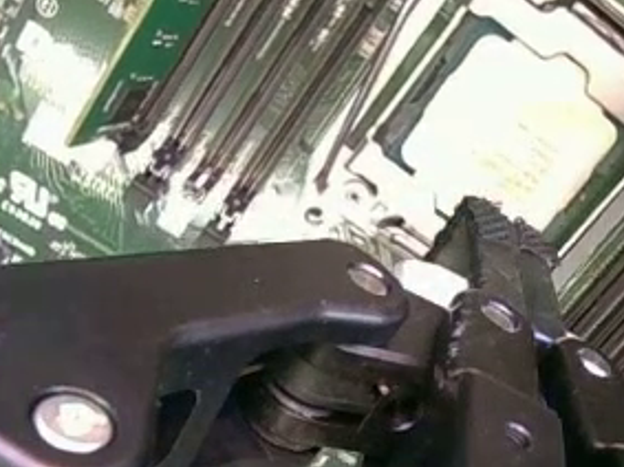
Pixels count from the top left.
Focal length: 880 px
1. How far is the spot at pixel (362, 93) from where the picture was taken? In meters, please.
~0.222 m
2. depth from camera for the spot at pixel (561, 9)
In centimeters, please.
~20.5 cm
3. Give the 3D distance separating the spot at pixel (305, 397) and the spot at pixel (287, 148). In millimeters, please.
~131 mm
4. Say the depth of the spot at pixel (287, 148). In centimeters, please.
~23.1 cm
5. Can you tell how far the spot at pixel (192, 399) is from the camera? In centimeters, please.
~9.4 cm
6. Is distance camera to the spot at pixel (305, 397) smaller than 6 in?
yes
